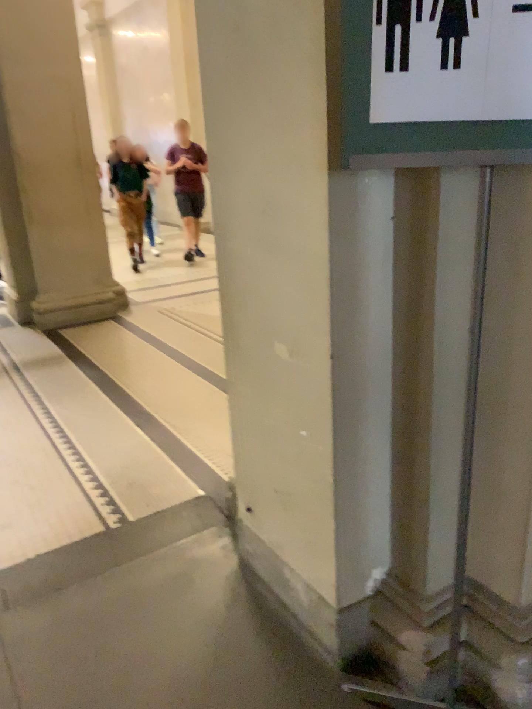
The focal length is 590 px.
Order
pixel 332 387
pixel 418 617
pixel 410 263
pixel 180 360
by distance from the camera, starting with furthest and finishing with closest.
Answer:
pixel 180 360 > pixel 418 617 > pixel 332 387 > pixel 410 263

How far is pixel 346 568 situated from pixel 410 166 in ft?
3.68

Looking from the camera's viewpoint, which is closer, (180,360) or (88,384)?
(88,384)

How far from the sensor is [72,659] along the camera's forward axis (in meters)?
1.83

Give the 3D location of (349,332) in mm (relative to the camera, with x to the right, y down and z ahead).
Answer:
(202, -50, 1463)

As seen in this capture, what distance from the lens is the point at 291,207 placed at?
1436mm

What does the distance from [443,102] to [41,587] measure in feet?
6.72

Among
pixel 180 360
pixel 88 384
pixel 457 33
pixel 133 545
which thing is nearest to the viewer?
pixel 457 33

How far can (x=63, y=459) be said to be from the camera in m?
3.00

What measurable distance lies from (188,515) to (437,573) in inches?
48.3

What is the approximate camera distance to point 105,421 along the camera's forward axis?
11.1 feet

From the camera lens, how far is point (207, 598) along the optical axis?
2.05 metres

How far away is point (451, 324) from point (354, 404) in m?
0.32

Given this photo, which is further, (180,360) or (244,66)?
(180,360)

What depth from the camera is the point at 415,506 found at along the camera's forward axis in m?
1.57

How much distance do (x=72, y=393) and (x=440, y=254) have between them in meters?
3.01

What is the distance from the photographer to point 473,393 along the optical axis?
146 cm

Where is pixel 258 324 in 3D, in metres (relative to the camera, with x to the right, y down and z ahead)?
(-0.03, -0.08, 1.69)

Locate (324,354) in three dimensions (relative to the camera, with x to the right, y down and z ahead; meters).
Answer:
(0.14, 0.01, 1.46)

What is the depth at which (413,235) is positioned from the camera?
4.47 feet

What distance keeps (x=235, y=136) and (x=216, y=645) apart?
4.96 ft

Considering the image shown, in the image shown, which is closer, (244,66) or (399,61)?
(399,61)

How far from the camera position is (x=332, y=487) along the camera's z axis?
62.1 inches
